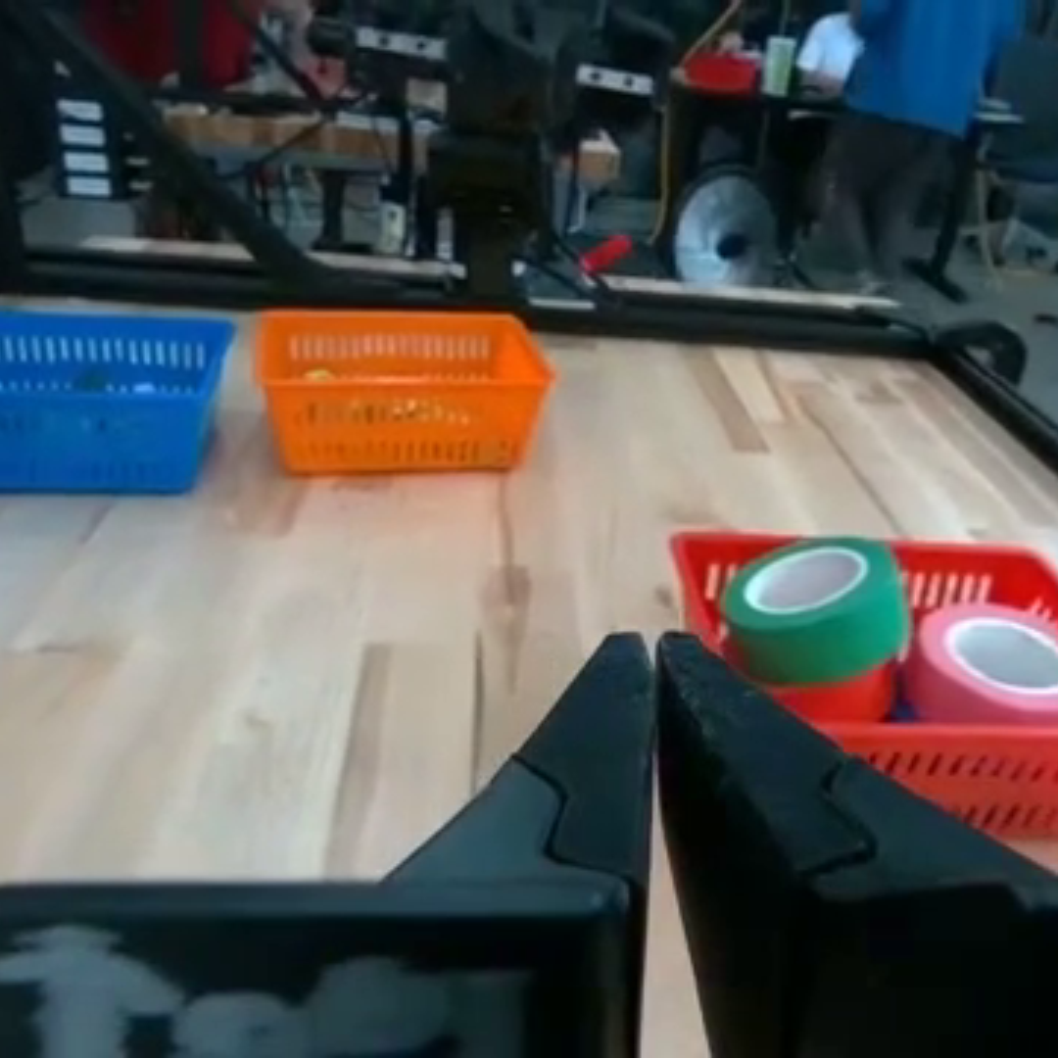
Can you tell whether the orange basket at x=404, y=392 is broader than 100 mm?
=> yes
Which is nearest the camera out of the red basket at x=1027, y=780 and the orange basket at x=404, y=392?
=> the red basket
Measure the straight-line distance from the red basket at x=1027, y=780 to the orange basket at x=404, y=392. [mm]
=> 324 mm
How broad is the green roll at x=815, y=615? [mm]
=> 58 mm
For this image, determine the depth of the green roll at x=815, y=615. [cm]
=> 30.9 cm
